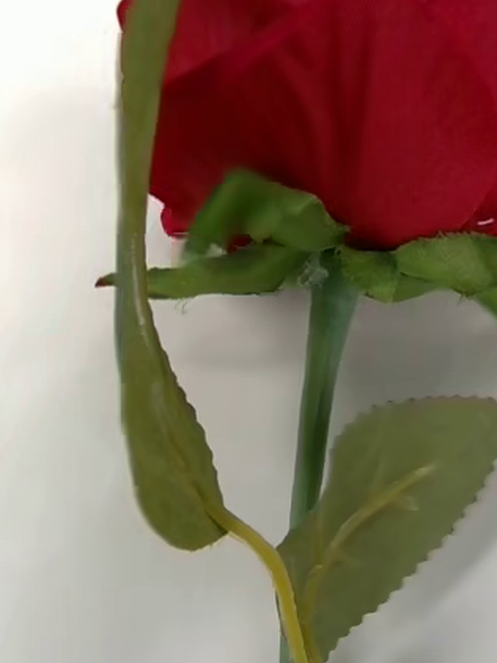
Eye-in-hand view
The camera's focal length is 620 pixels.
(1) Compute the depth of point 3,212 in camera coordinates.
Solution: around 162 mm
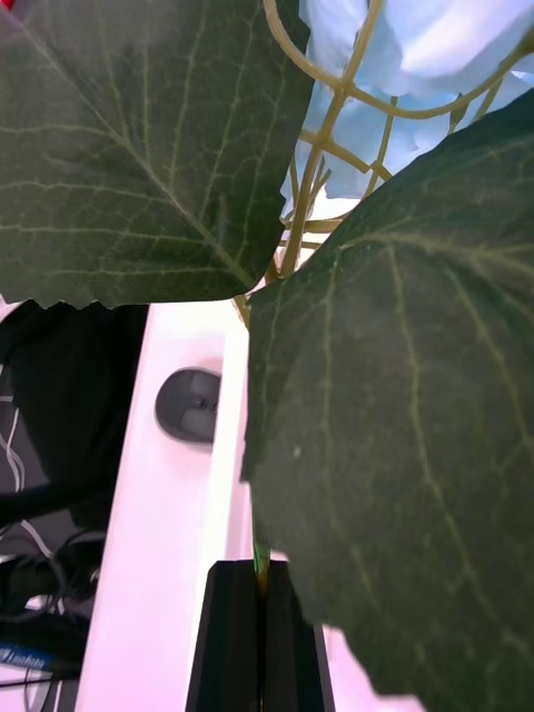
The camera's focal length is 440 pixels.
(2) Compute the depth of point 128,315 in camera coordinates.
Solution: around 807 mm
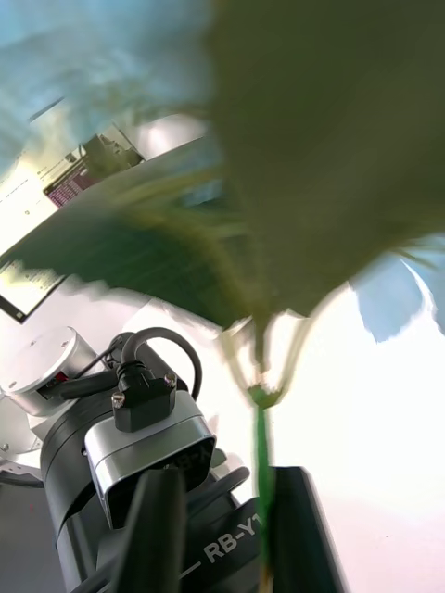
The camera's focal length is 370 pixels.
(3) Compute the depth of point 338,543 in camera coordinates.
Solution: around 313 mm
